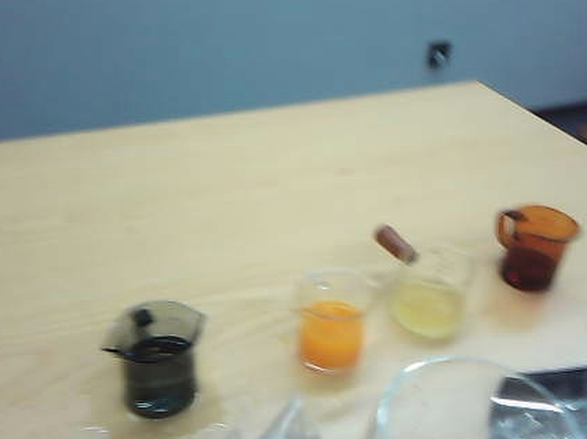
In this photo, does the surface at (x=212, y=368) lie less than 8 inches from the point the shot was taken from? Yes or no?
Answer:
no
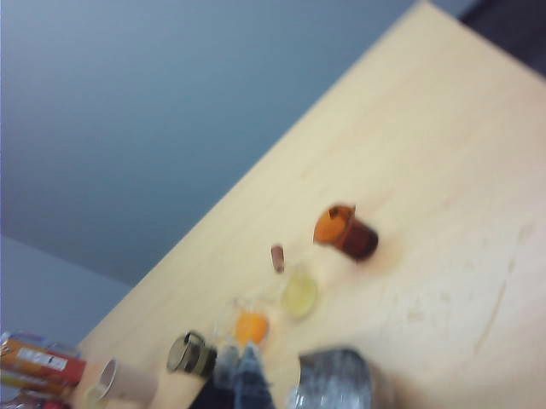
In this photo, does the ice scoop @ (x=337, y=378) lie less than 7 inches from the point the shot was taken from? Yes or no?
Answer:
no
